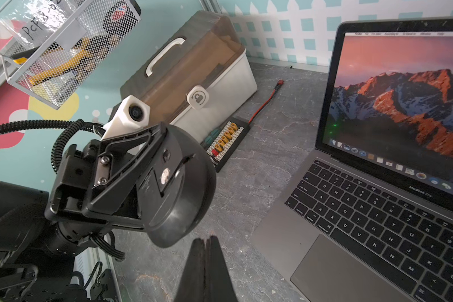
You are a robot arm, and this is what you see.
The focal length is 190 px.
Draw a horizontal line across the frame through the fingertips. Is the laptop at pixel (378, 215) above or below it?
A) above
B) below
A
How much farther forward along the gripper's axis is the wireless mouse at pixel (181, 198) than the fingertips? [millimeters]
17 millimeters
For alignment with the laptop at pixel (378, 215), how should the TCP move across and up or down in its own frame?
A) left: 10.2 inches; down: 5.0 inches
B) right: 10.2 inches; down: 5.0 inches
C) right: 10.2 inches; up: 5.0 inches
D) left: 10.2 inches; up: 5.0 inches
B
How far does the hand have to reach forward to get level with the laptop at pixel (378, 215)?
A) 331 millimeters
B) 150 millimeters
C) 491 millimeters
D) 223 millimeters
B
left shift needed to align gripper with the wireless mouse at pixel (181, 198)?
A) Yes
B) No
A
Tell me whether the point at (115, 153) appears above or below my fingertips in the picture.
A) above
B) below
A
